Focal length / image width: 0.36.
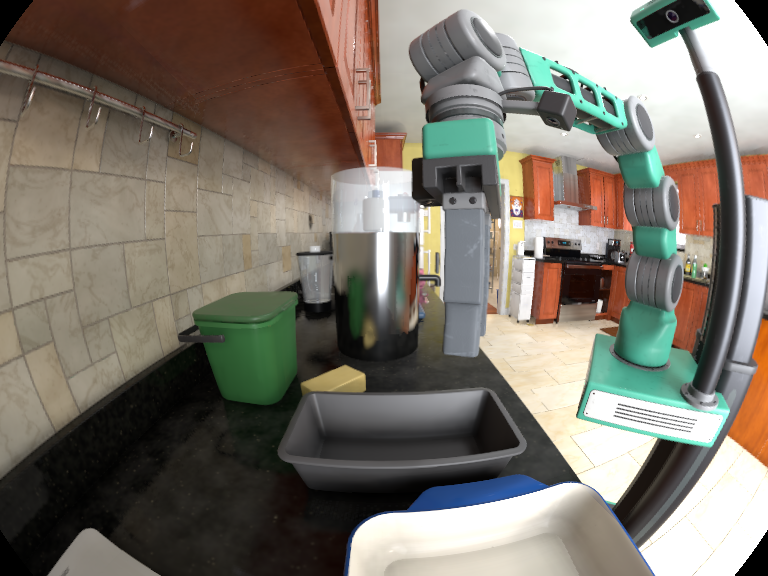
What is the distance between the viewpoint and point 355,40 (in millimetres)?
497

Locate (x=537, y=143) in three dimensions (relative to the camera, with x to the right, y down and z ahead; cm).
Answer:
(203.2, -191.3, 287.3)

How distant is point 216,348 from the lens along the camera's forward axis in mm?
368

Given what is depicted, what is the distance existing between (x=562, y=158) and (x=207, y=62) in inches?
173.07

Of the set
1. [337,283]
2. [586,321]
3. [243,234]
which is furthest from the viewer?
[586,321]

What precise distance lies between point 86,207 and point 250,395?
1.264 ft

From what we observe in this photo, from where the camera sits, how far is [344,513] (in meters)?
0.211

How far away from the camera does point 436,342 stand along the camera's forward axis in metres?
0.671

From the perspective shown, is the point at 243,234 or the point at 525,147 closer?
the point at 243,234

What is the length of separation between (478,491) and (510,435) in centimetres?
8.5

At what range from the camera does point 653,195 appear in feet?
0.965

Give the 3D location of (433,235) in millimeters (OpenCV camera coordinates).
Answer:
(676, -717, 3650)

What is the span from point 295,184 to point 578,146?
3617 millimetres

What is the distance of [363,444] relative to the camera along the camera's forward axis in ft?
1.051

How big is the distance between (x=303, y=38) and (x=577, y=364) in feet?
9.747

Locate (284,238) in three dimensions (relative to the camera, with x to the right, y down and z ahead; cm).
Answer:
(-38.9, -19.4, 101.0)

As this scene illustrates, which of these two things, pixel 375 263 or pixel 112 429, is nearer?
pixel 112 429

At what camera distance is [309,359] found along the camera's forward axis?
578 millimetres

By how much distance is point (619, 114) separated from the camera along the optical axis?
0.241 m

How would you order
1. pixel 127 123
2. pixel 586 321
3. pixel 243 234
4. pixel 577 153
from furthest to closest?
pixel 586 321 → pixel 577 153 → pixel 243 234 → pixel 127 123

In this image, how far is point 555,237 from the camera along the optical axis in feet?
11.891

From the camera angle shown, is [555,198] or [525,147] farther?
[555,198]

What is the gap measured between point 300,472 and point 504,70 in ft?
1.523
